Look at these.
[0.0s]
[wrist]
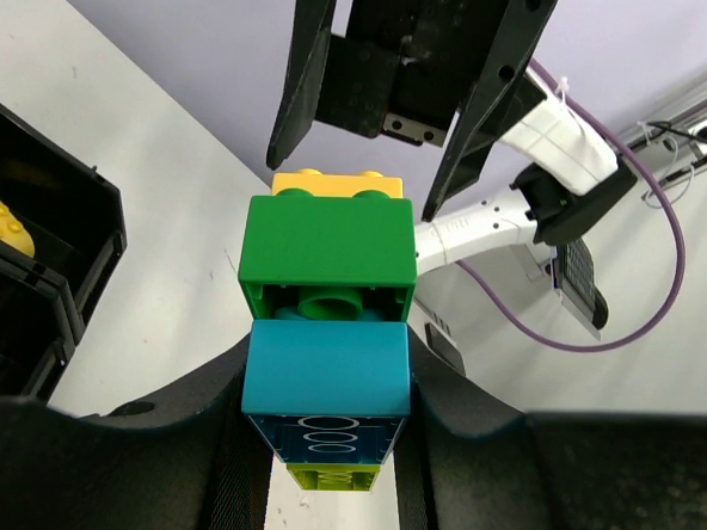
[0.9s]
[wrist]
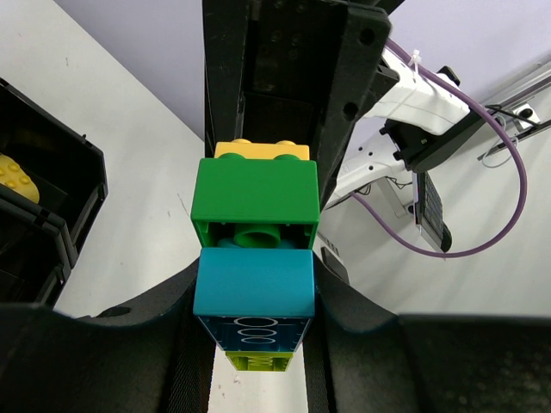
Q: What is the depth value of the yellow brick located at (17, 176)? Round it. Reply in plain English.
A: That's 34cm.
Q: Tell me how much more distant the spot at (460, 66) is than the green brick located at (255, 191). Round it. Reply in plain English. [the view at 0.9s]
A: The gap is 64cm.
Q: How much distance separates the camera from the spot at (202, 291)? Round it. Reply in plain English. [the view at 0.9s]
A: 9cm from the camera.
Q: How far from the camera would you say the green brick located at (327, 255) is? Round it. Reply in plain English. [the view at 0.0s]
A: Estimated at 9cm.
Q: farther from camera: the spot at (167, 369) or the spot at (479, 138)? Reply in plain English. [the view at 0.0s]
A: The spot at (167, 369).
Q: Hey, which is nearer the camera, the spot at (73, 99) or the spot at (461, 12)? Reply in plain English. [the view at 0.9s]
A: The spot at (73, 99) is nearer the lens.
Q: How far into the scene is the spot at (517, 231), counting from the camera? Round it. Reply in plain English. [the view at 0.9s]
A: Looks like 122cm.
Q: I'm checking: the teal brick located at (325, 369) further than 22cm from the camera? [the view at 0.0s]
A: No
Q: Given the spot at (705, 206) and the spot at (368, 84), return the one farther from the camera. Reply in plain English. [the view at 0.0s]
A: The spot at (705, 206) is further away.
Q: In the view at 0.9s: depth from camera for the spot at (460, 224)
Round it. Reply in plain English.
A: 119cm.
